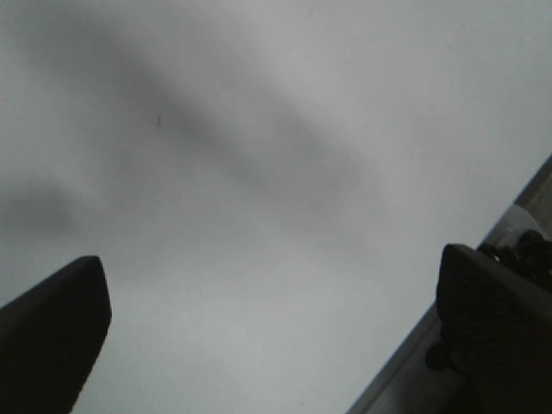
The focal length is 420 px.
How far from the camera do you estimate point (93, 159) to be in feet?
0.49

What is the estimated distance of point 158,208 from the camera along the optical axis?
16.1 centimetres

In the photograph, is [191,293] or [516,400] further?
[191,293]

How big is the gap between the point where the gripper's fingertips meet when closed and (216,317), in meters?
0.07

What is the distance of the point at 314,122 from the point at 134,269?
10.4 centimetres

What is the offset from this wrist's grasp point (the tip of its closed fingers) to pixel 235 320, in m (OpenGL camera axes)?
(-0.017, -0.025, -0.064)

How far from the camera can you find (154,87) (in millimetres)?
161

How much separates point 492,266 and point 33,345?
0.10 metres

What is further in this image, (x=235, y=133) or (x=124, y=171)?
(x=235, y=133)

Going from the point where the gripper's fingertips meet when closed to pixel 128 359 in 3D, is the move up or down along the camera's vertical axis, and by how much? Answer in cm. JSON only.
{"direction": "down", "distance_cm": 3.3}

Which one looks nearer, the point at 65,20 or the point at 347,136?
the point at 65,20

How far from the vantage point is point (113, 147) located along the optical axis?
151 millimetres

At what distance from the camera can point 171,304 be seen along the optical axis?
0.553 feet

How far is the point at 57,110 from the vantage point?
14.5 cm

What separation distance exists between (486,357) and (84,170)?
13.3cm

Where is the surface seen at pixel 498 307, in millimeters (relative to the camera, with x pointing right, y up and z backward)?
(49, -26, -94)

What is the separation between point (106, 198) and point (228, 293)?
0.212 ft

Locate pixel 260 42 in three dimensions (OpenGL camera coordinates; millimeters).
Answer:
(-6, 63, -186)

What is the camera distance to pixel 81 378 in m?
0.11

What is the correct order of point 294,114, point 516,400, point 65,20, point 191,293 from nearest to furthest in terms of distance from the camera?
point 516,400 → point 65,20 → point 191,293 → point 294,114

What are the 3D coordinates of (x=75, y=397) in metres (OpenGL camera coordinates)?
(-0.048, -0.051, -0.104)

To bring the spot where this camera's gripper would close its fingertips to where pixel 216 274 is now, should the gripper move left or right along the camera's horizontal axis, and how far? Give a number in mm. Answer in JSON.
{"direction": "left", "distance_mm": 24}

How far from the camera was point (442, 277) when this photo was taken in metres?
0.12

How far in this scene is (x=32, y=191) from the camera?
0.471 feet

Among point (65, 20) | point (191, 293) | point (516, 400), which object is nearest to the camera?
point (516, 400)

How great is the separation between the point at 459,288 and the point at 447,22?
6.62 inches

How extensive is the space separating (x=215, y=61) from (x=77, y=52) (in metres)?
0.05
